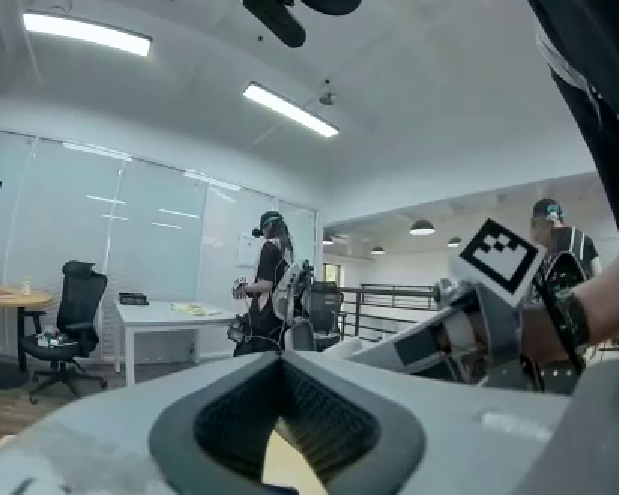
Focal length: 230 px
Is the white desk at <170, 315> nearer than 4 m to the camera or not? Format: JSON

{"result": true}

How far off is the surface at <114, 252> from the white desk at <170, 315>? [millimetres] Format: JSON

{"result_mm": 1076}

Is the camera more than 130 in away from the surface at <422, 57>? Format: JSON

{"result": false}

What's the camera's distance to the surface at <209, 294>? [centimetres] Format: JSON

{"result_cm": 251.4}

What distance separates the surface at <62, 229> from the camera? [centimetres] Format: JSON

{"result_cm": 142.3}

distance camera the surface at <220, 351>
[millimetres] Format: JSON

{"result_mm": 2481}

